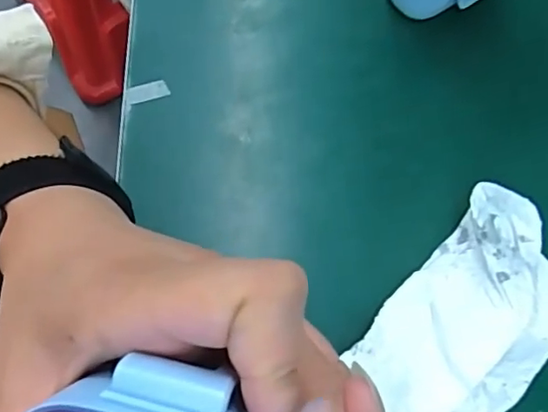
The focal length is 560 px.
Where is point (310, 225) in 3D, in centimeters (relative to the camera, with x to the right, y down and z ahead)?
(1.9, 1.1, 30.1)

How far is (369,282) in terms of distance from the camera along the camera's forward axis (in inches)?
11.39

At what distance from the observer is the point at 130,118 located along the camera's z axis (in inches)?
12.43

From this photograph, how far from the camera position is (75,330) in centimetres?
14.1

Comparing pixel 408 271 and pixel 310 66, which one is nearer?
pixel 408 271

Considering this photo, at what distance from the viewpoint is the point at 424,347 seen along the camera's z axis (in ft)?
0.914

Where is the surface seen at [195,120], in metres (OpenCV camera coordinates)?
(-0.045, -0.047, 0.318)

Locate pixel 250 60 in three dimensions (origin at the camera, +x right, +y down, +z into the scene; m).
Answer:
(-0.015, -0.084, 0.334)

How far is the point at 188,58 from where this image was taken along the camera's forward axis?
330mm

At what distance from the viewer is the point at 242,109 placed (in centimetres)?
32.2

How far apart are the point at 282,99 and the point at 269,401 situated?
0.736 feet

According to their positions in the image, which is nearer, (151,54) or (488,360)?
(488,360)

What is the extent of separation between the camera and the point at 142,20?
1.105 ft

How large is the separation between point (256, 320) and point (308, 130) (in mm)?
207

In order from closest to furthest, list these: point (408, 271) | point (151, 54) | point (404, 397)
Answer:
point (404, 397) < point (408, 271) < point (151, 54)

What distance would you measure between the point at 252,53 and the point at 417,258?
5.88 inches

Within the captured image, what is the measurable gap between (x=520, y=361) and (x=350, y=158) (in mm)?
131

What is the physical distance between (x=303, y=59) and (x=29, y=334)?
0.236 metres

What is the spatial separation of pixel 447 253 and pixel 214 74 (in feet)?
0.530

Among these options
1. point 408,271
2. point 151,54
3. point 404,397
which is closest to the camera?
point 404,397

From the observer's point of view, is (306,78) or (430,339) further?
(306,78)

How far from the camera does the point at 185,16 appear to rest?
1.117ft

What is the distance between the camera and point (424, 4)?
13.44 inches
